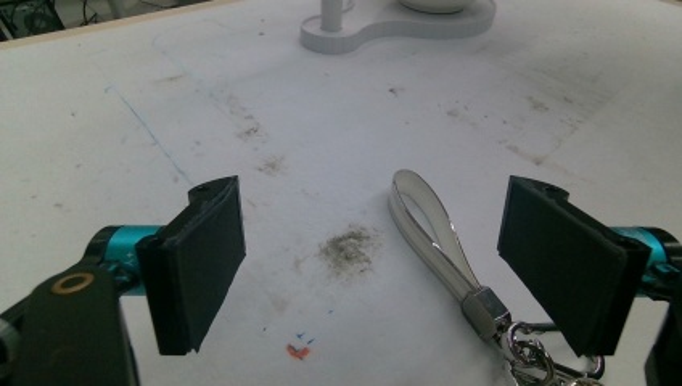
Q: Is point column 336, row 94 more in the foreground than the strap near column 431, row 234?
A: no
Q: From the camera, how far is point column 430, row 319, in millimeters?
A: 153
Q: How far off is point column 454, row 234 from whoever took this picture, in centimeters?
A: 17.7
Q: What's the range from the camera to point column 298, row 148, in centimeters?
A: 22.8
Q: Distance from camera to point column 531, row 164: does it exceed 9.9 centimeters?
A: yes
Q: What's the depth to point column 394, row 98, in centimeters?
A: 27.6
